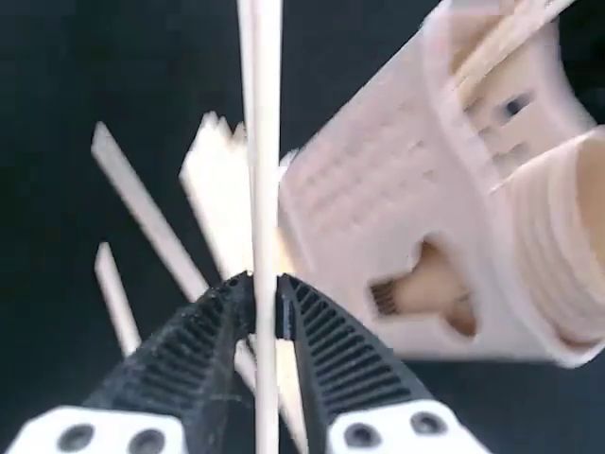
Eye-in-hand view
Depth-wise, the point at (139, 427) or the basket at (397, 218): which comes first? Pretty sure it's the point at (139, 427).
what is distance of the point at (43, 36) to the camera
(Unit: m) Somewhere near 0.258 meters.
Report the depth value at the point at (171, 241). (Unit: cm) The point at (171, 241) sits about 25.6 centimeters away.
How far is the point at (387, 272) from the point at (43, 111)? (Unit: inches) About 8.4 inches apart.
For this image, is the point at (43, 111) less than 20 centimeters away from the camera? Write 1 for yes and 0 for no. 0
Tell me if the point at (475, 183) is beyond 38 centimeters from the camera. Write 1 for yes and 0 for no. 0
